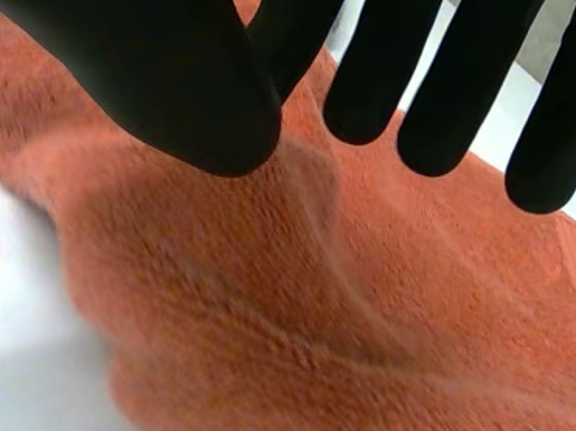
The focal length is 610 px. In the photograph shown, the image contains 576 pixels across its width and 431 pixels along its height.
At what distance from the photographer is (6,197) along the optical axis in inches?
7.56

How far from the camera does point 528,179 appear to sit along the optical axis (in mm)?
122

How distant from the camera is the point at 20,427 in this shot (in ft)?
0.489

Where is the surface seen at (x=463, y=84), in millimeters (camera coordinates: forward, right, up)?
(130, 38, 29)

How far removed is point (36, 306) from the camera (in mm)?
171

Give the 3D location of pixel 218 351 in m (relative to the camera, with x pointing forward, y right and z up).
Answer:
(0.149, -0.016, -0.032)

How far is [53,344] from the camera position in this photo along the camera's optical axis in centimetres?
16.5

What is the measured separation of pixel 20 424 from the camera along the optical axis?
0.491ft

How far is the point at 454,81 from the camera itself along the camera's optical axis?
130 mm

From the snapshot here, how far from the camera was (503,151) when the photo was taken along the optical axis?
1.537 feet

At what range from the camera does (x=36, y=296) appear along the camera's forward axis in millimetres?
173

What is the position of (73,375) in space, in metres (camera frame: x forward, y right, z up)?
(0.161, -0.054, -0.040)
